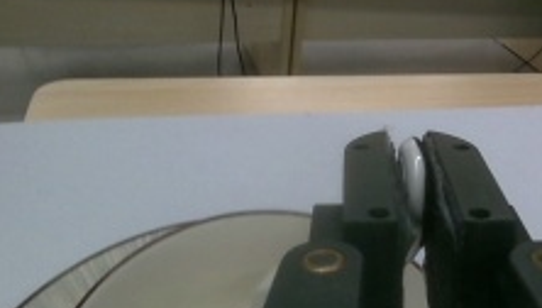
pixel [47, 47] vs pixel [516, 86] nearer camera: Pixel [516, 86].
lens-to-pixel [408, 45] distance: 63 in.
pixel [521, 89] camera range: 19 in.
pixel [142, 125] range from camera: 14 in.
pixel [54, 245] distance from lens: 11 in.
